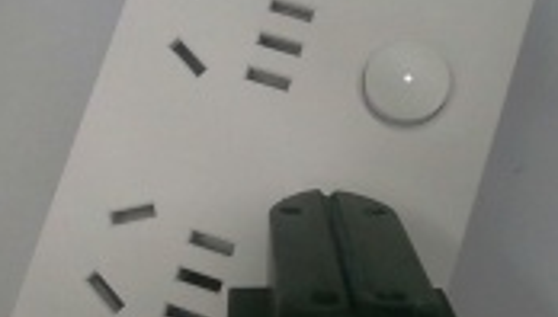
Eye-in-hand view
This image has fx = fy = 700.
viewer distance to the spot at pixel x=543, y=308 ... 14 cm
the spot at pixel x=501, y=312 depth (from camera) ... 14 cm
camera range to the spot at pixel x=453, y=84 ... 12 cm
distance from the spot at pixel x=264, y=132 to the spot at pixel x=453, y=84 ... 3 cm
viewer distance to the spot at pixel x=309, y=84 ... 12 cm
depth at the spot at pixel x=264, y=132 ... 12 cm
